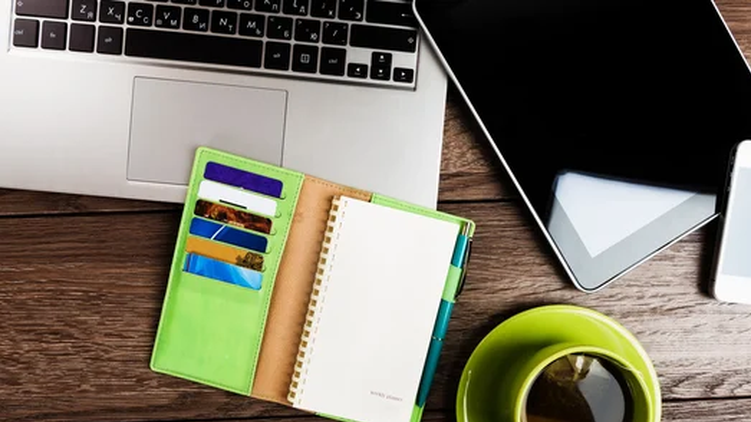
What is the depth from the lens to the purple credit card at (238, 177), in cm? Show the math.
Edges: (204, 169), (282, 190)
Real size across the view ≈ 6.3 cm
Apparent size = √((282 − 204)² + (190 − 169)²) = 81 px
Focal length ≈ 760 px
Depth = focal length × real size / apparent size = 760 × 6.3 / 81 = 59.1 cm
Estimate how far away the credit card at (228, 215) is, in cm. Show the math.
Edges: (195, 206), (271, 226)
Real size across the view ≈ 6.3 cm
Apparent size = √((271 − 195)² + (226 − 206)²) = 79 px
Depth = focal length × real size / apparent size = 760 × 6.3 / 79 = 60.6 cm
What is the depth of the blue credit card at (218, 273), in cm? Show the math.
Edges: (185, 261), (262, 282)
Real size across the view ≈ 6.4 cm
Apparent size = √((262 − 185)² + (282 − 261)²) = 80 px
Depth = focal length × real size / apparent size = 760 × 6.4 / 80 = 60.8 cm
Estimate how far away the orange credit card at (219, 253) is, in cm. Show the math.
Edges: (186, 243), (263, 263)
Real size across the view ≈ 6.4 cm
Apparent size = √((263 − 186)² + (263 − 243)²) = 80 px
Depth = focal length × real size / apparent size = 760 × 6.4 / 80 = 60.8 cm
